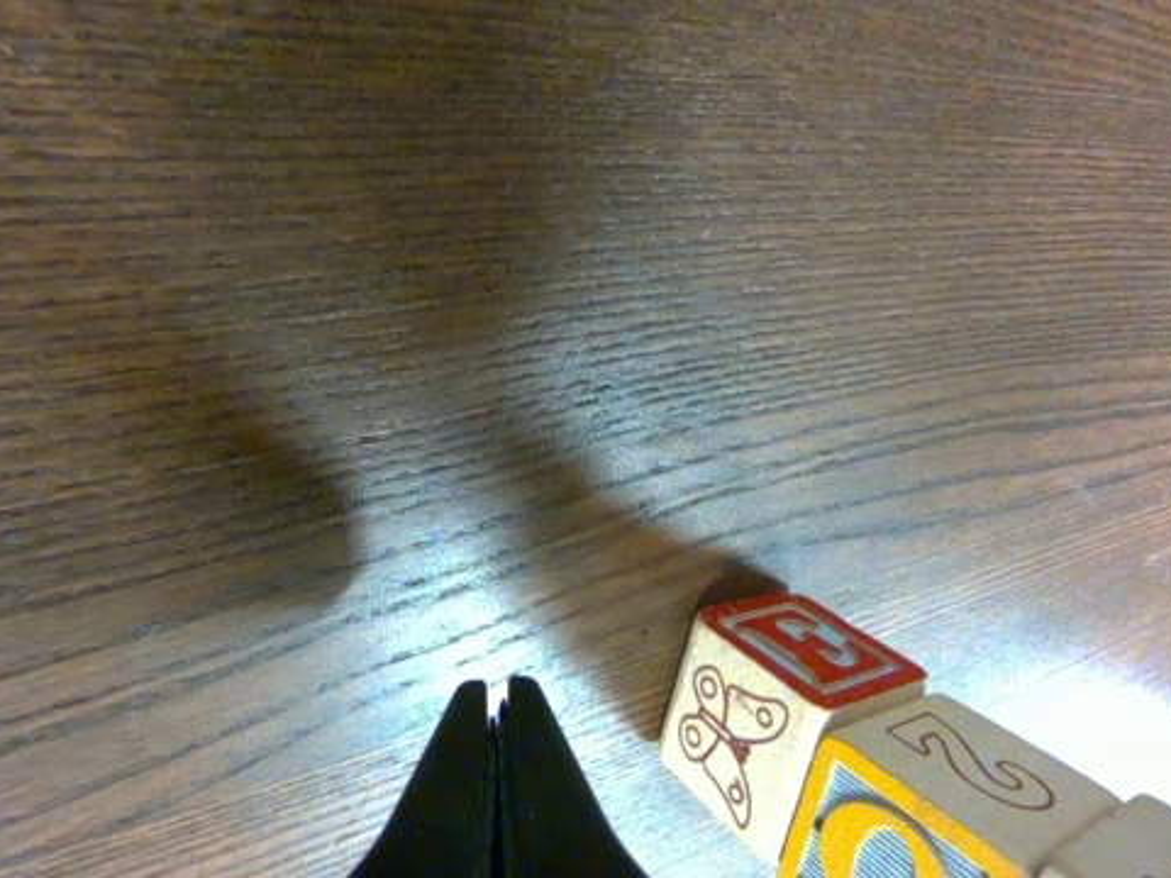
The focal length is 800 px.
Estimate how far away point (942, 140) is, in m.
0.134
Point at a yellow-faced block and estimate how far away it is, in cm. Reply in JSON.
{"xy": [938, 801], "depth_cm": 10.7}
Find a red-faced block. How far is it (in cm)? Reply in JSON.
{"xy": [786, 674], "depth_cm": 13.0}
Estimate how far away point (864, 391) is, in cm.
14.7
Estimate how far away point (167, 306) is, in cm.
8.1
